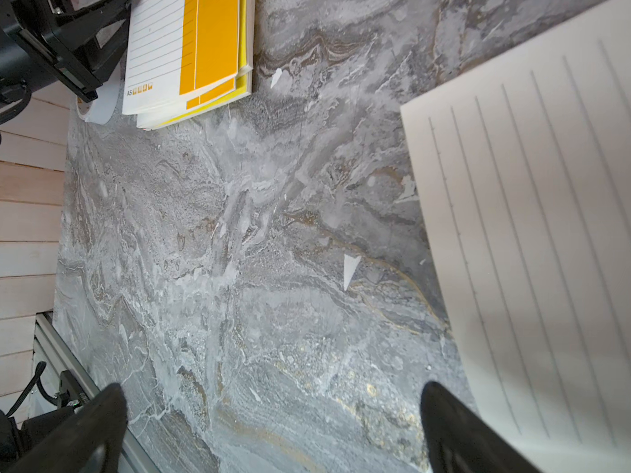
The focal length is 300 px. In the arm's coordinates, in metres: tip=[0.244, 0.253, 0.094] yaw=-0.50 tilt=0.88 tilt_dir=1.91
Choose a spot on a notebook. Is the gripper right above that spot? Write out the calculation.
Notebook: pixel (568, 148)
Going straight down, the gripper lands at: (384, 344)
Error right in the image ≈ 0.073 m
Error up in the image ≈ 0.081 m
Image right, in the arm's axes = (cos(yaw), sin(yaw)) = (cos(-0.50), sin(-0.50)) = (0.878, -0.479)
Image up, in the arm's axes = (-sin(yaw), cos(yaw)) = (0.479, 0.878)
Move = error right × image right + error up × image up = 0.073 × (0.878, -0.479) + 0.081 × (0.479, 0.878) = (0.103, 0.036) m
Goal = tip + move = (0.244, 0.253) + (0.103, 0.036) = (0.347, 0.289) m
Length of the move = √(0.103² + 0.036²) = 0.109 m
Lined up (within 0.02 m)? 0.109 ≥ 0.02, so no
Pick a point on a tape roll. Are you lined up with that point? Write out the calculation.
Tape roll: pixel (95, 112)
Going straight down, the gripper lands at: (384, 344)
Error right in the image ≈ -0.363 m
Error up in the image ≈ 0.211 m
Image right, in the arm's axes = (cos(yaw), sin(yaw)) = (cos(-0.50), sin(-0.50)) = (0.878, -0.479)
Image up, in the arm's axes = (-sin(yaw), cos(yaw)) = (0.479, 0.878)
Move = error right × image right + error up × image up = -0.363 × (0.878, -0.479) + 0.211 × (0.479, 0.878) = (-0.218, 0.359) m
Goal = tip + move = (0.244, 0.253) + (-0.218, 0.359) = (0.026, 0.612) m
Length of the move = √((-0.218)² + 0.359²) = 0.420 m
Lined up (within 0.02 m)? 0.420 ≥ 0.02, so no
